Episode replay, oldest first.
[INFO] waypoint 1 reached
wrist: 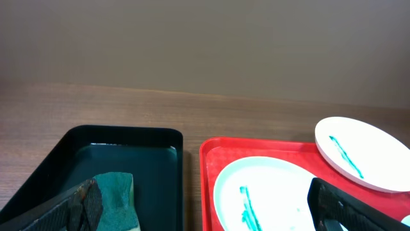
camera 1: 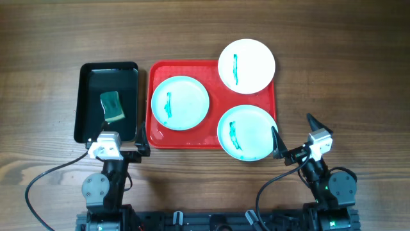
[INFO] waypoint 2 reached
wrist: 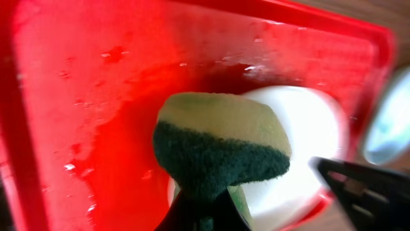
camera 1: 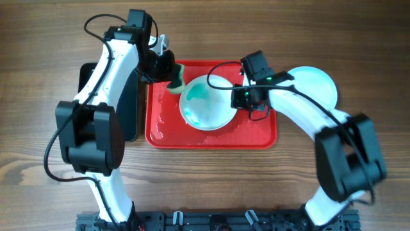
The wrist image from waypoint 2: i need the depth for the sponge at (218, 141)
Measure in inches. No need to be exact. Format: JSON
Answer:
{"answer_in": 3}
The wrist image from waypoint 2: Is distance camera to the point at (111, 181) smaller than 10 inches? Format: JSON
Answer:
{"answer": true}
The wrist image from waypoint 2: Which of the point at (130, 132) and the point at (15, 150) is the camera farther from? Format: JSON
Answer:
{"answer": "point at (130, 132)"}
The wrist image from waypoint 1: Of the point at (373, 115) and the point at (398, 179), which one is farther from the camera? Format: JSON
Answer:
{"answer": "point at (373, 115)"}
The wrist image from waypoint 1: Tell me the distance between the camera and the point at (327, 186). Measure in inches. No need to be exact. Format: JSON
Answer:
{"answer_in": 3}
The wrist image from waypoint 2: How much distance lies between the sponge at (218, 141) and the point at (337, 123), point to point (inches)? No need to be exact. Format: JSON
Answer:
{"answer_in": 11}
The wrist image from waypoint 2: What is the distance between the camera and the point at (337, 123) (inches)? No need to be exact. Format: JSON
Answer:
{"answer_in": 11}
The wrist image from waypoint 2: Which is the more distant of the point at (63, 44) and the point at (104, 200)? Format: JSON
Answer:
{"answer": "point at (104, 200)"}
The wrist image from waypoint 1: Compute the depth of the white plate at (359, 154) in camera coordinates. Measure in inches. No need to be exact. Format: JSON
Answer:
{"answer_in": 16}
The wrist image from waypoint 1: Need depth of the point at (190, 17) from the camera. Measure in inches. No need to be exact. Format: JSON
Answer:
{"answer_in": 21}
